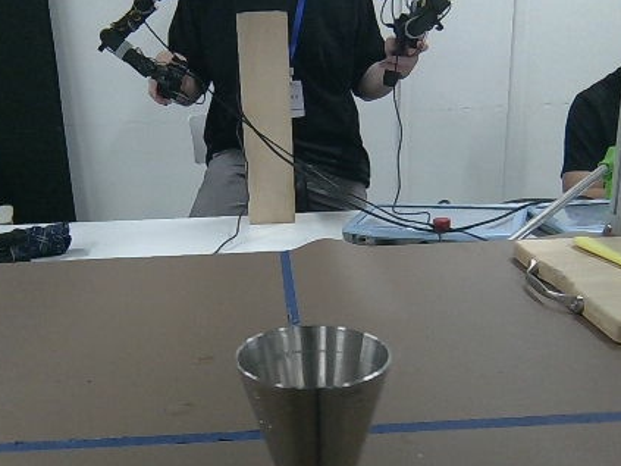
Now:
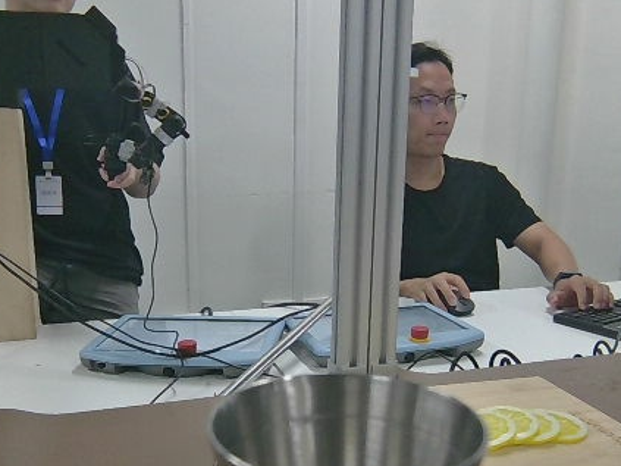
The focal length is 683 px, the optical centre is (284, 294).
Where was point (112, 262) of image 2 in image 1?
[345, 163]
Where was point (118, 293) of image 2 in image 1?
[350, 192]
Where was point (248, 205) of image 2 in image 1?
[460, 119]
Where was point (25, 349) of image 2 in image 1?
[289, 229]
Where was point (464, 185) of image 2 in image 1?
out of view
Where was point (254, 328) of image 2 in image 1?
[498, 213]
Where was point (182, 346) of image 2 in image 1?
[437, 222]
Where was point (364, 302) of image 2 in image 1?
out of view
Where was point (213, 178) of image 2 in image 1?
[426, 93]
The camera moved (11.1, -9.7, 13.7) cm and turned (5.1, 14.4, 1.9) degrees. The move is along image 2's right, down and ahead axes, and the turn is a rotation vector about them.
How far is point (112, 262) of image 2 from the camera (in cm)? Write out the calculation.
In image 1: (345, 163)
Lens distortion: small
Without the rotation = (345, 163) rotated by (-5.1, -14.4, -1.9) degrees = (169, 225)
Shift in x = 169 − 112 = 57 px
Pixels from centre = 169 − 284 = -115 px
Depth = (focal length × move right − pixels from centre × move ahead) / shift = (683 × 11.1 − (-115) × 13.7) / 57 = (7581.3 − (-1575.5)) / 57 = 9156.8 / 57 = 160.6 cm
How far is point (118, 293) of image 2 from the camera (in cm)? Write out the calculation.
In image 1: (350, 192)
Lens distortion: small
Without the rotation = (350, 192) rotated by (-5.1, -14.4, -1.9) degrees = (175, 254)
Shift in x = 175 − 118 = 57 px
Pixels from centre = 175 − 284 = -109 px
Depth = (focal length × move right − pixels from centre × move ahead) / shift = (683 × 11.1 − (-109) × 13.7) / 57 = (7581.3 − (-1493.3)) / 57 = 9074.6 / 57 = 159.2 cm
